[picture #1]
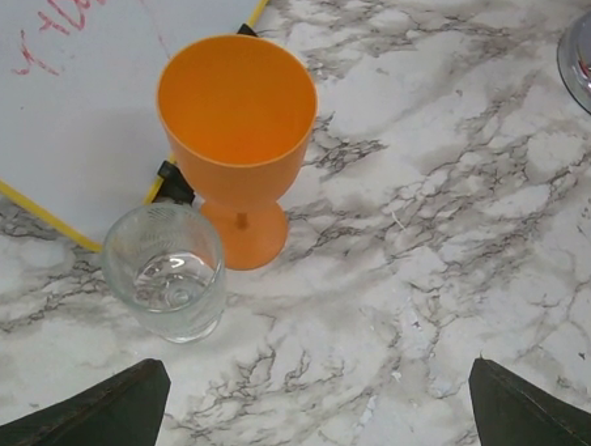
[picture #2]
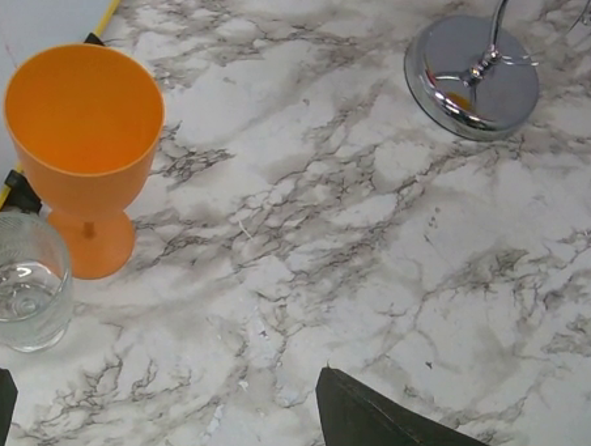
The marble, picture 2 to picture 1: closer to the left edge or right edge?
Right edge
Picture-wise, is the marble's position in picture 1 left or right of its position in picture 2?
Right
